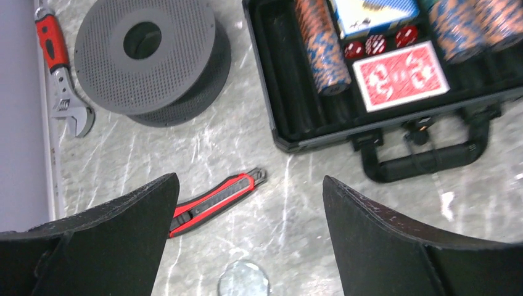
What is the fingertip distance to the red-handled wrench seen at (58,80)? I need it in cm. Tell me briefly.

The gap is 44 cm.

Distance between end-effector fingertips and the red deck seen at (399,75)? I need it in cm. Tell me briefly.

About 26 cm straight-line.

After a 52 cm push forward along its pointing axis, is the end effector still shy of the spool seen at (148,55)?

No.

What's the camera's distance to the blue deck seen at (370,12)? I need it in cm. Tell me briefly.

I'd say 33 cm.

how far is the hand from the chips seen at (321,46) at the finger tips
I need it in cm. Tell me briefly.

I'd put it at 23 cm.

